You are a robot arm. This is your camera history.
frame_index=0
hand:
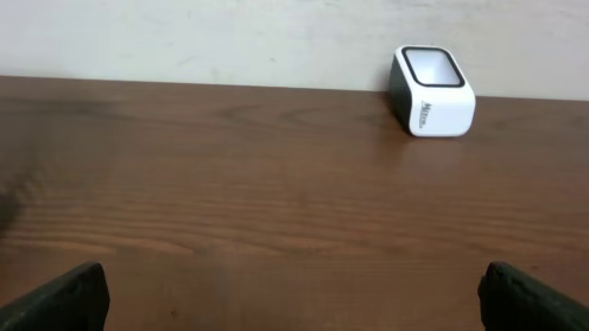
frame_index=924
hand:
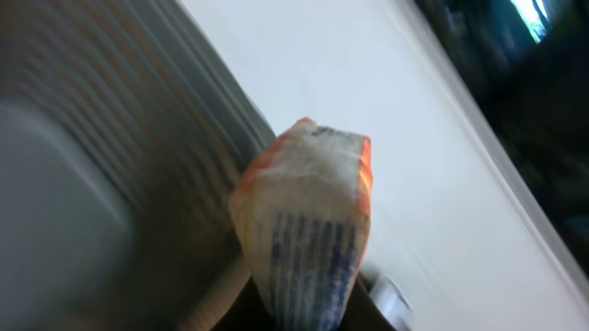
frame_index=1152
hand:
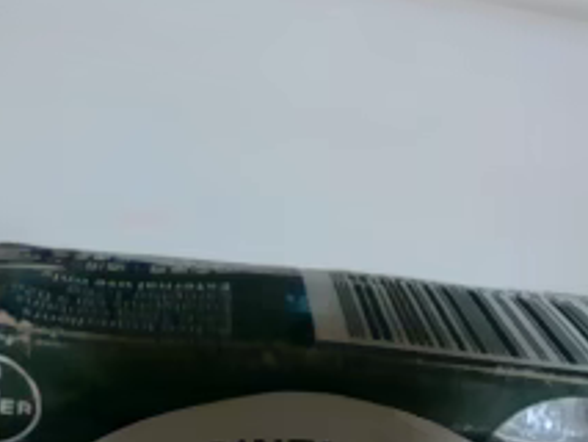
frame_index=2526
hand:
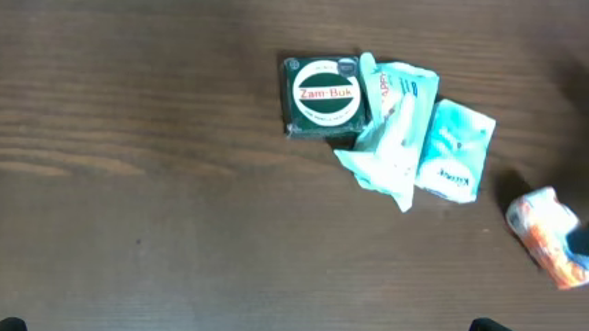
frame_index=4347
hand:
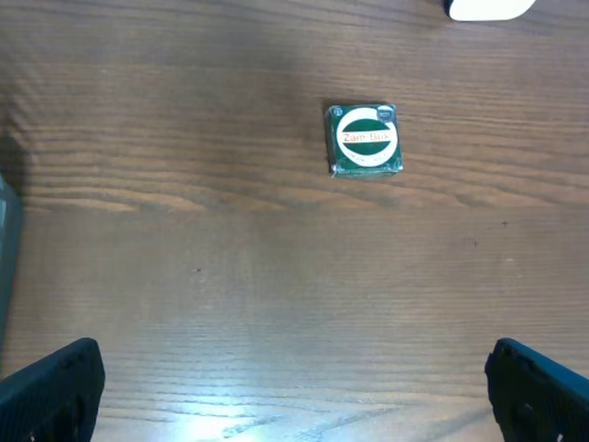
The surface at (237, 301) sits 35.8 cm from the camera.
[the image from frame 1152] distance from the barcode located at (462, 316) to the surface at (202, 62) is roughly 45.2 cm
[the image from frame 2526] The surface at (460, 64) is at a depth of 43.3 cm.
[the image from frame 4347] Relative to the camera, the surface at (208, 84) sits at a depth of 39.0 cm.
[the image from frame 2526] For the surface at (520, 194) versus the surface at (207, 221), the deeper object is the surface at (520, 194).
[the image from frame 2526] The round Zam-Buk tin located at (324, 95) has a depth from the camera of 37.1 cm.
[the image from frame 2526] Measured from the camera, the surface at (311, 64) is 37.4 cm away.
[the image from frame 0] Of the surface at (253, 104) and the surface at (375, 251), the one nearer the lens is the surface at (375, 251).
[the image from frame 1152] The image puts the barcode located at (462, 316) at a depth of 7.9 cm.
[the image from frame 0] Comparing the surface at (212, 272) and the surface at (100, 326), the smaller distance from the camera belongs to the surface at (100, 326).
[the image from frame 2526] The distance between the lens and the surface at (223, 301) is 34.4 cm.
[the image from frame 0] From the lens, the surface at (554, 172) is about 46.4 cm away.
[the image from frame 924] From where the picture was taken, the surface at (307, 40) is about 48.0 cm away.
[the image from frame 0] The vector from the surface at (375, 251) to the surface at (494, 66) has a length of 44.5 cm.
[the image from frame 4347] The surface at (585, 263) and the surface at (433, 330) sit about 17.3 cm from each other.
